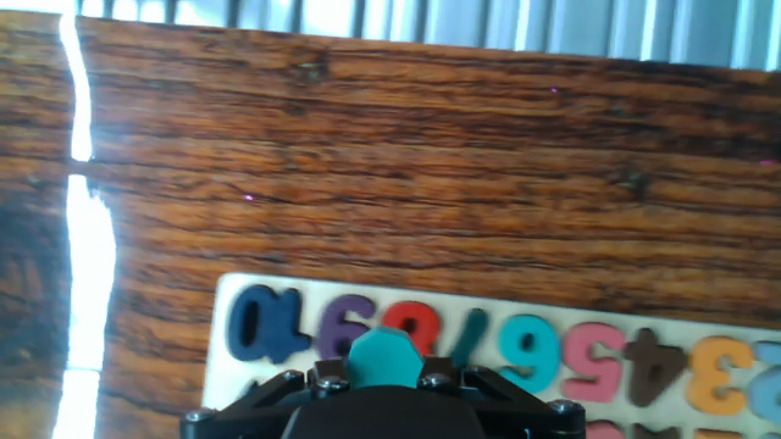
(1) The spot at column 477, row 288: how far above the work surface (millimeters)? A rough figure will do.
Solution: 0
